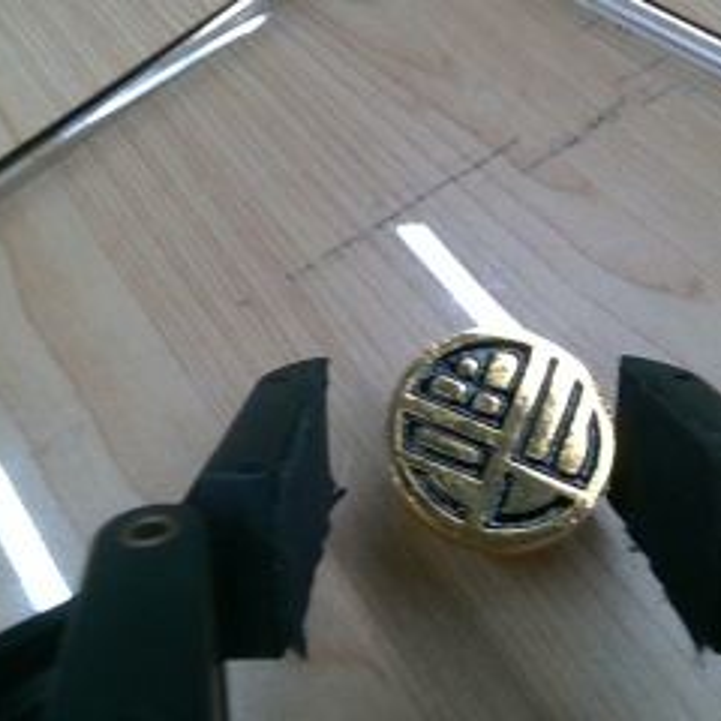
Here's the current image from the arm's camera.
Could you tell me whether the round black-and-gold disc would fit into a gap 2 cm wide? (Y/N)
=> N.
